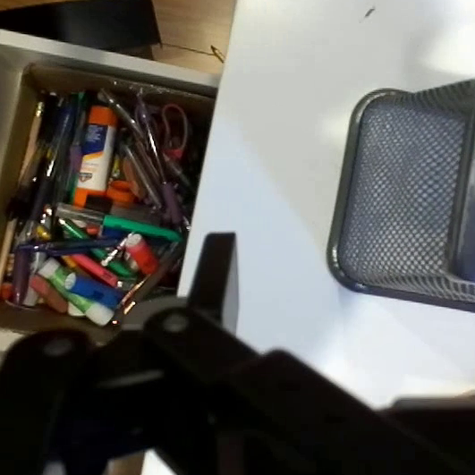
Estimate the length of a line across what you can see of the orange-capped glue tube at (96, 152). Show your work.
Real size ≈ 8.7 cm
Edges: (89, 195), (105, 106)
Size in pixels = sqrt((105 - 89)^2 + (195 - 106)^2) = 90 px
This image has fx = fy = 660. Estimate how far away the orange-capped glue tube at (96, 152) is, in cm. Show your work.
Depth = focal length * real size / size in pixels = 660 * 8.7 / 90 = 63.8 cm
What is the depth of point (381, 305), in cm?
32.0
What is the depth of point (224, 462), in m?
0.10
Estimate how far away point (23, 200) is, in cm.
60.7
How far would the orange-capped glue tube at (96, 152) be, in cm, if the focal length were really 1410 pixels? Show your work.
Depth = focal length * real size / size in pixels = 1410 * 8.7 / 90 = 136.3 cm
